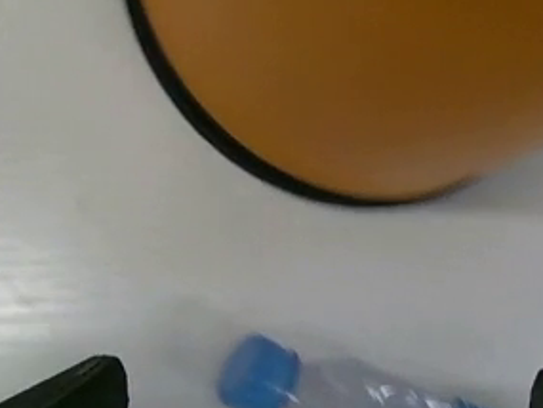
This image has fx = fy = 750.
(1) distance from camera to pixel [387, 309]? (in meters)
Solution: Around 0.360 meters.
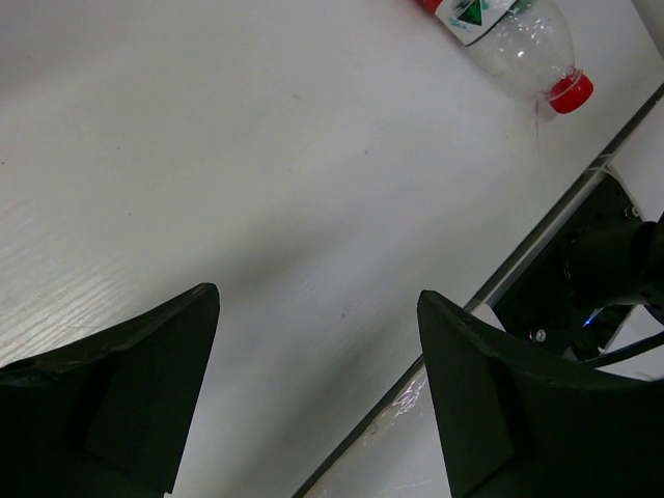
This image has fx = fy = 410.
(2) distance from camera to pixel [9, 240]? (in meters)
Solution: Around 0.202 meters.
